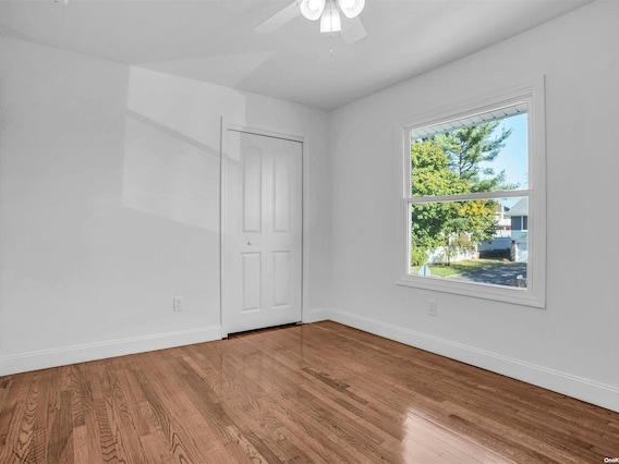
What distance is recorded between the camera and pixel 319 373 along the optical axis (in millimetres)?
2841

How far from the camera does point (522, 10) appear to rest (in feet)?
8.16

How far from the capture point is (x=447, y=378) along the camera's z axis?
9.14 ft

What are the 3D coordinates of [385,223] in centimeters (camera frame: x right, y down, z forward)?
(75, -8, 384)

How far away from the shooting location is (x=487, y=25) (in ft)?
8.73

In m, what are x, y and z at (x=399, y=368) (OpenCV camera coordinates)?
(0.68, 1.05, 2.96)

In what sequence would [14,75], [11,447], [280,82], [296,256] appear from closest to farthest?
[11,447] < [14,75] < [280,82] < [296,256]

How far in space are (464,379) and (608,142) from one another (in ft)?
5.86

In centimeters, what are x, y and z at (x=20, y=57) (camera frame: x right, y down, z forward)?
(-214, -129, 274)

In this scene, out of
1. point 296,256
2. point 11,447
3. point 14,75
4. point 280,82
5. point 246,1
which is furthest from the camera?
point 296,256

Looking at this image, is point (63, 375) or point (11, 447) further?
point (63, 375)

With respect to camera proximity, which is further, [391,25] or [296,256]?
[296,256]

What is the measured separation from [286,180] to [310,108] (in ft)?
2.93

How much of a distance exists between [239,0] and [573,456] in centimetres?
301

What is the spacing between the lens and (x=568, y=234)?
257cm

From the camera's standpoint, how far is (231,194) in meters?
3.81

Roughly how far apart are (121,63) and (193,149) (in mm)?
903

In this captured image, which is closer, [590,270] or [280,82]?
[590,270]

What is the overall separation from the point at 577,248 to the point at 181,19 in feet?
9.78

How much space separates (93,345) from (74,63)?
226cm

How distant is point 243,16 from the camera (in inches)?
98.0

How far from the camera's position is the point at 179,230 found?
3.46 metres

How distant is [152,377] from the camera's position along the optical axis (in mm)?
2700
